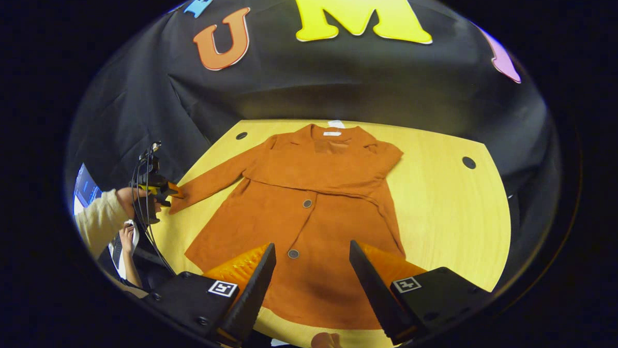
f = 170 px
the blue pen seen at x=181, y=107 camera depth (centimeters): Not in this picture.
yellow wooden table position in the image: x=444, y=217
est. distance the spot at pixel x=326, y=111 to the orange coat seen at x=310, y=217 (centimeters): 44
